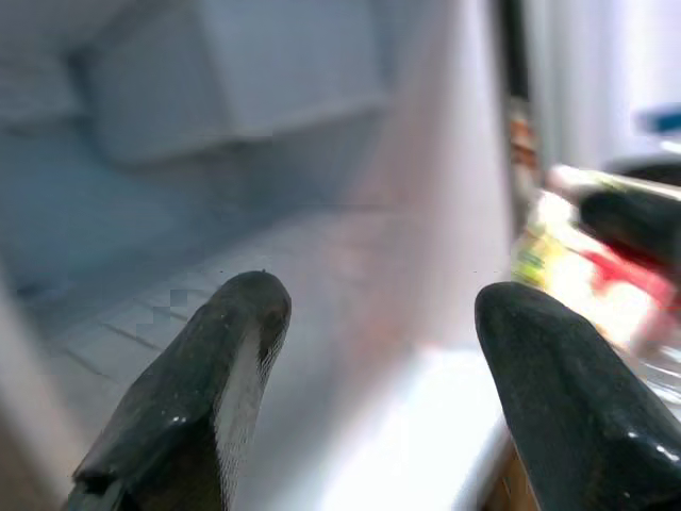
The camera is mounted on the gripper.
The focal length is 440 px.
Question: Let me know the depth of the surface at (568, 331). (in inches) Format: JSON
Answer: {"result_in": 2.8}

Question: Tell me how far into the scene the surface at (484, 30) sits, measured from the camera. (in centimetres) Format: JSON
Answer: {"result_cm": 34.1}

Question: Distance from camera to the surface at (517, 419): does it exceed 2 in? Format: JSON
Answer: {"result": true}

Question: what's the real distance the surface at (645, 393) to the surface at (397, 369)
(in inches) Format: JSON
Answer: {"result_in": 17.0}

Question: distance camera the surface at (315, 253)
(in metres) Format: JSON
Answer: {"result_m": 0.474}

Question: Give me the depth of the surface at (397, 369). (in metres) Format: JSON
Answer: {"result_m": 0.480}

